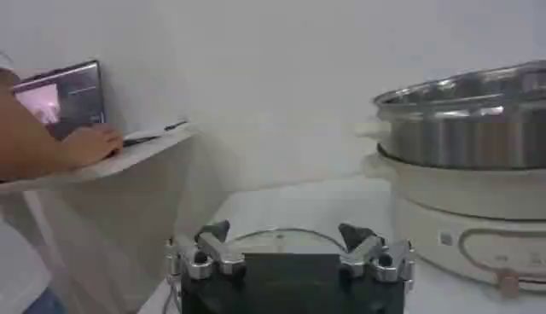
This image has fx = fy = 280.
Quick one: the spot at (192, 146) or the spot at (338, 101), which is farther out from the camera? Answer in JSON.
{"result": "spot at (192, 146)"}
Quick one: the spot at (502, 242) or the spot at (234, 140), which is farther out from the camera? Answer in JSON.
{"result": "spot at (234, 140)"}
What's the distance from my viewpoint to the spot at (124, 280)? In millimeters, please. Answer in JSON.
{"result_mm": 1029}
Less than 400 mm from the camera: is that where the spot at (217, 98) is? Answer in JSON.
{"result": false}
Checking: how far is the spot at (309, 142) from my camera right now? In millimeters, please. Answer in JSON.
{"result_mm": 757}
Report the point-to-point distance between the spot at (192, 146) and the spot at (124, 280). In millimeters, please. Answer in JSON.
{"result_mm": 610}
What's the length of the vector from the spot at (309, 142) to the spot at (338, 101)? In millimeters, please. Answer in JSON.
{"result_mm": 128}
